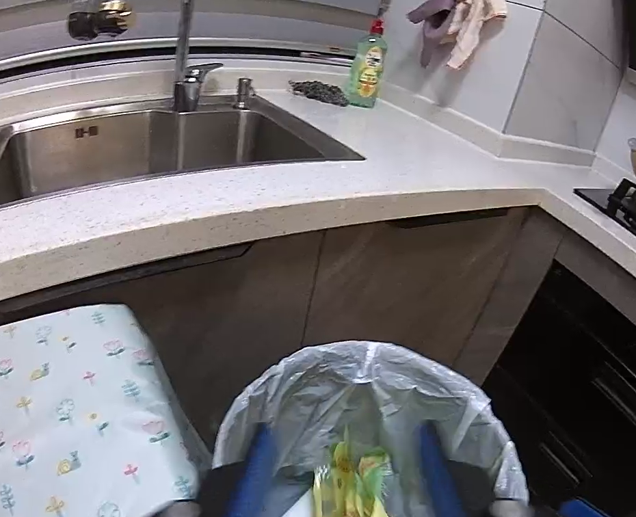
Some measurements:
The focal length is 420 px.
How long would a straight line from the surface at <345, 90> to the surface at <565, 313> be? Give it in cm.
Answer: About 71.1 centimetres.
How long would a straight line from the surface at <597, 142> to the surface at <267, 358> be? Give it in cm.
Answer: About 119.4 centimetres.
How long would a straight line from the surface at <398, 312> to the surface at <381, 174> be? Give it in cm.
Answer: About 26.8 centimetres.
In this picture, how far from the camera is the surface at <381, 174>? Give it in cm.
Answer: About 58.3 centimetres.
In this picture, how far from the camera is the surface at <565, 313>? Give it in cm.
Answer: About 75.9 centimetres.
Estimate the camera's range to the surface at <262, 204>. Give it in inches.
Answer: About 17.4 inches.
